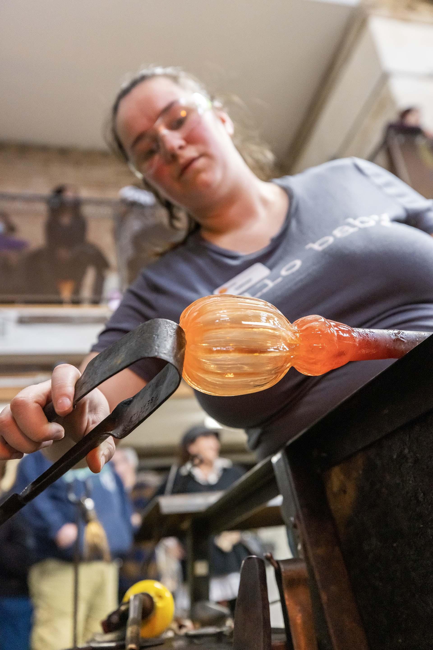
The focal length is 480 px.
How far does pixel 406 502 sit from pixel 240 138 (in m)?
0.90

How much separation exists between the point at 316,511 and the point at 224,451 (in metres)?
6.70

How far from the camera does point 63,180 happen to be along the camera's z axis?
637 cm

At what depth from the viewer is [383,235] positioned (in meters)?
0.67

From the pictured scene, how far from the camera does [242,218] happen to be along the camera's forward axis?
865mm

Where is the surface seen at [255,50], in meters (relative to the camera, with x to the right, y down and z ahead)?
(0.43, -3.02, 5.24)

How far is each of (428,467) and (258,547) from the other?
9.96 ft

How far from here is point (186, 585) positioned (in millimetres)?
2174

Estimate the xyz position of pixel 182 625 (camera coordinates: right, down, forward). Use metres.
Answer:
(-0.06, 0.55, 0.88)

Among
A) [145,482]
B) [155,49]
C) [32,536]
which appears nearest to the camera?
[32,536]

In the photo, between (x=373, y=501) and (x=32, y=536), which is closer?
(x=373, y=501)

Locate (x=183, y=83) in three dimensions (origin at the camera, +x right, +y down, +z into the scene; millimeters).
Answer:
(-66, -490, 966)

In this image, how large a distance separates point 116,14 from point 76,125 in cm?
169

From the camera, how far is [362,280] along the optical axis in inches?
25.6

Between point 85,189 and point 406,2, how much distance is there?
4.26m

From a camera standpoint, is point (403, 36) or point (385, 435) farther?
point (403, 36)

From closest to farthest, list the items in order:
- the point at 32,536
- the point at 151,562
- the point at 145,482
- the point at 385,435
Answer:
the point at 385,435, the point at 32,536, the point at 151,562, the point at 145,482

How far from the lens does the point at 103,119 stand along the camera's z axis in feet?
20.1

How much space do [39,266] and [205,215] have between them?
4130 millimetres

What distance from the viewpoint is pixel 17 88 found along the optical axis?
5.41 metres

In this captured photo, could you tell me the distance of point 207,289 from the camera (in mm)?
788

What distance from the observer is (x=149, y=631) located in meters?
0.79

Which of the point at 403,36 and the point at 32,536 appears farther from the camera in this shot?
the point at 403,36
